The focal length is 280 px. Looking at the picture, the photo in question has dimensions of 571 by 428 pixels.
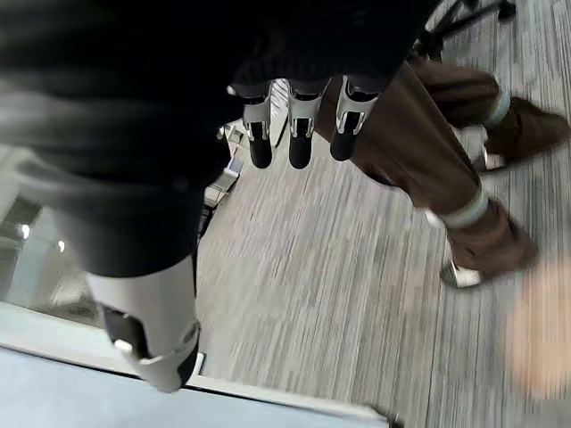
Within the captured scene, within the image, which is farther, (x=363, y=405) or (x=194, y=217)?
(x=363, y=405)

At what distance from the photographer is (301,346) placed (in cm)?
130.6

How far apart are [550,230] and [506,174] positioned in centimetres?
20.2

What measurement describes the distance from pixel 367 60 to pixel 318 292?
52.19 inches

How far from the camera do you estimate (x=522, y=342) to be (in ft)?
1.973

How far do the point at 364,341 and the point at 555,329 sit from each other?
0.532 meters

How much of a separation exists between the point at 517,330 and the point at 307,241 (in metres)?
1.048

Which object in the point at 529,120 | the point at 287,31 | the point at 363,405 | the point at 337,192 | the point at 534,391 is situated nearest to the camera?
the point at 287,31

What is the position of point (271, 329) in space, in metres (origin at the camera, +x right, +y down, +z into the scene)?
(-0.004, 0.577, 1.591)

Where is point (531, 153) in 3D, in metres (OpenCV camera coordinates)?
(0.671, -0.191, 0.729)

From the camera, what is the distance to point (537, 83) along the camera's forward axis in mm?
794

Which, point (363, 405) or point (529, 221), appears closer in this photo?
point (529, 221)

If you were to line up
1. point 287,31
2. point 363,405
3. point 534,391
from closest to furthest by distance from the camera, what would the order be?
point 287,31, point 534,391, point 363,405

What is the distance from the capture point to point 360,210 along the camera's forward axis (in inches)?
49.85

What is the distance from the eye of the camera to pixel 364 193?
1286 mm

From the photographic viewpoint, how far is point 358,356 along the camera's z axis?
990 mm

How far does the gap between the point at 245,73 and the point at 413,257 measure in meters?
0.993

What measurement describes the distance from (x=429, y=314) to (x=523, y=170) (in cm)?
45.1

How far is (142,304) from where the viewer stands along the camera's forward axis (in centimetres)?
7.7

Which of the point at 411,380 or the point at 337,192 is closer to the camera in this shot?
the point at 411,380

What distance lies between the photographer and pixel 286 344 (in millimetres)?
1413

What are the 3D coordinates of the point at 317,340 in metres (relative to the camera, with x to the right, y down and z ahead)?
(0.194, 0.488, 1.221)

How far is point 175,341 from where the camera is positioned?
92mm
